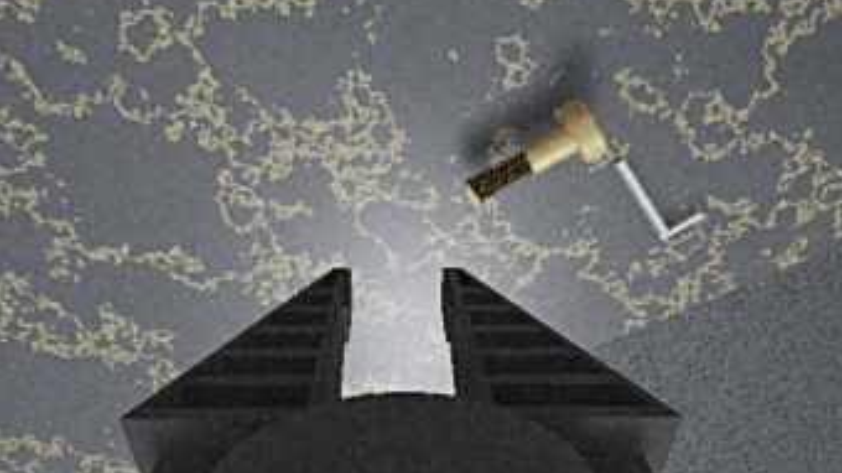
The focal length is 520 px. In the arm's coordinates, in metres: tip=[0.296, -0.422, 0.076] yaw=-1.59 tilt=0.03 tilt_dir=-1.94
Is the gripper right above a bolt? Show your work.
Bolt: pixel (546, 149)
Where the gripper would land: (385, 129)
Error right in the picture ≈ 0.076 m
Error up in the picture ≈ -0.004 m
Picture right, in the arm's axes = (cos(yaw), sin(yaw)) = (cos(-1.59), sin(-1.59)) = (-0.019, -1.000)
Picture up, in the arm's axes = (-sin(yaw), cos(yaw)) = (1.000, -0.019)
Move = error right × picture right + error up × picture up = 0.076 × (-0.019, -1.000) + (-0.004) × (1.000, -0.019) = (-0.005, -0.076) m
Goal = tip + move = (0.296, -0.422) + (-0.005, -0.076) = (0.291, -0.498) m
Length of the move = √((-0.005)² + (-0.076)²) = 0.076 m
Lined up (within 0.02 m)? 0.076 ≥ 0.02, so no
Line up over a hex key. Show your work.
Hex key: pixel (650, 206)
Where the gripper would land: (385, 129)
Error right in the picture ≈ 0.145 m
Error up in the picture ≈ -0.045 m
Picture right, in the arm's axes = (cos(yaw), sin(yaw)) = (cos(-1.59), sin(-1.59)) = (-0.019, -1.000)
Picture up, in the arm's axes = (-sin(yaw), cos(yaw)) = (1.000, -0.019)
Move = error right × picture right + error up × picture up = 0.145 × (-0.019, -1.000) + (-0.045) × (1.000, -0.019) = (-0.048, -0.144) m
Goal = tip + move = (0.296, -0.422) + (-0.048, -0.144) = (0.248, -0.566) m
Length of the move = √((-0.048)² + (-0.144)²) = 0.152 m
Lined up to begin with (within 0.02 m)? 0.152 ≥ 0.02, so no
